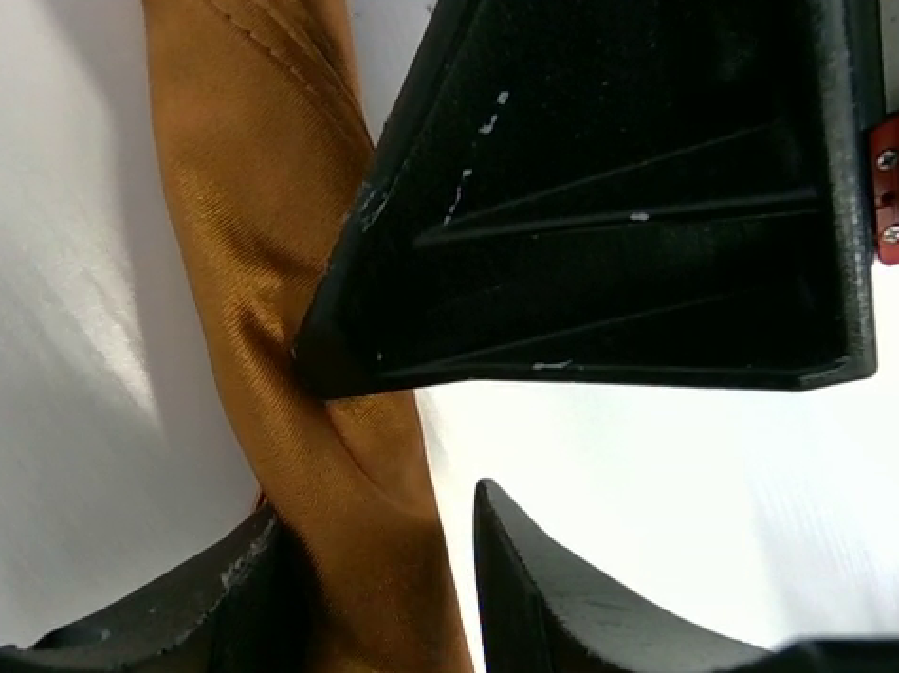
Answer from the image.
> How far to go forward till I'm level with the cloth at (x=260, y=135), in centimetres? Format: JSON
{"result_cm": 3.3}
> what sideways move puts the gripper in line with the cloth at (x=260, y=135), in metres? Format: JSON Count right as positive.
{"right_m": -0.020}
